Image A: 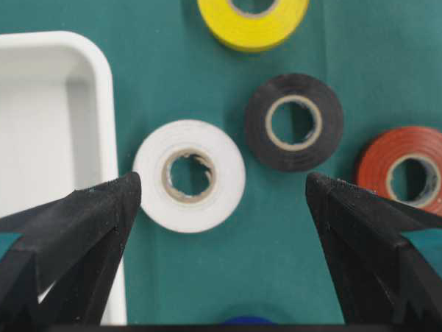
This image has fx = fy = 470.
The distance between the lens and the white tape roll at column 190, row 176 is 0.34 m.
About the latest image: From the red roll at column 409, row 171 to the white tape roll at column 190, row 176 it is 0.16 m.
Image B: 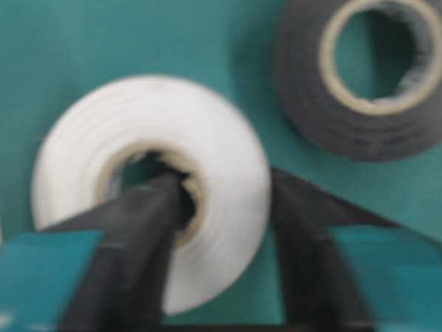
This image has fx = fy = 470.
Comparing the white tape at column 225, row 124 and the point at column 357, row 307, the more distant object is the white tape at column 225, row 124.
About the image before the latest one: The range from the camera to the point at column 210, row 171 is 0.33 m.
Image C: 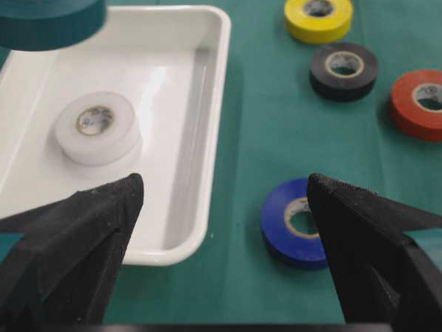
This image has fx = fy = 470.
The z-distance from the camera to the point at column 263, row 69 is 0.50 m.
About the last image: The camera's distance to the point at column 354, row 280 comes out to 0.13 m.
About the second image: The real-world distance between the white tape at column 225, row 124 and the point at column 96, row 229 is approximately 0.06 m.
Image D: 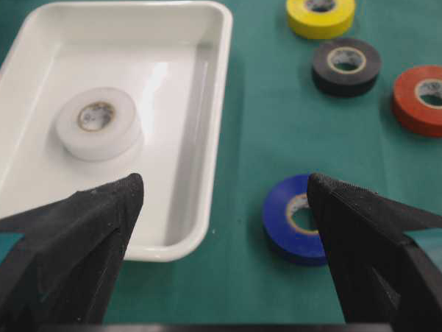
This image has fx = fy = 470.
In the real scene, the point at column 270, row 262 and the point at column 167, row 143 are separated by 0.15 m, point to point.
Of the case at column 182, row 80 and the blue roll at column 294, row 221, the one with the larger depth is the case.
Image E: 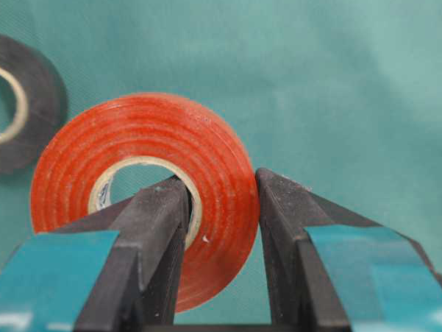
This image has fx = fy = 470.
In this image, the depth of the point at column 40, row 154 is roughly 0.24 m.
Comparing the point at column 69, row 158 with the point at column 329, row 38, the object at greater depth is the point at column 329, row 38.
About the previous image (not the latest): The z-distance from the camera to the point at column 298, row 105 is 0.46 m.
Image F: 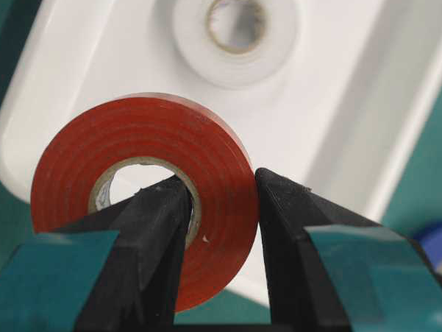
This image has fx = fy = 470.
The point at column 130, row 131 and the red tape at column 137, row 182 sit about 0.18 m from each other.
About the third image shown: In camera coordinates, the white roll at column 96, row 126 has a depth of 0.45 m.
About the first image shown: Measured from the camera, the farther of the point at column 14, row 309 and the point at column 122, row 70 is the point at column 122, row 70.
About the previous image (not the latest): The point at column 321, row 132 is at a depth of 0.26 m.
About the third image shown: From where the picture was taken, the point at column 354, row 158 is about 0.42 m away.
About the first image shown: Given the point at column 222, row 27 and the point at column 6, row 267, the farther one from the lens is the point at column 222, row 27.
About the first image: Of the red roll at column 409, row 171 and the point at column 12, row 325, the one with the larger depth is the red roll at column 409, row 171.
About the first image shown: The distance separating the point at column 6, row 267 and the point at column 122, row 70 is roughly 0.27 m.
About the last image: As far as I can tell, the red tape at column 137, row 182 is 0.32 m from the camera.
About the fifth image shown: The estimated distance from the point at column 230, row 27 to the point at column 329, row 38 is 0.05 m.
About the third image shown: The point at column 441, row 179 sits 0.41 m from the camera.
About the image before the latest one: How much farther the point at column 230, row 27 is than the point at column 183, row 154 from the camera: 0.12 m.
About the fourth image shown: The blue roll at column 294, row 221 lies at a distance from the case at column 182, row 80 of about 0.20 m.
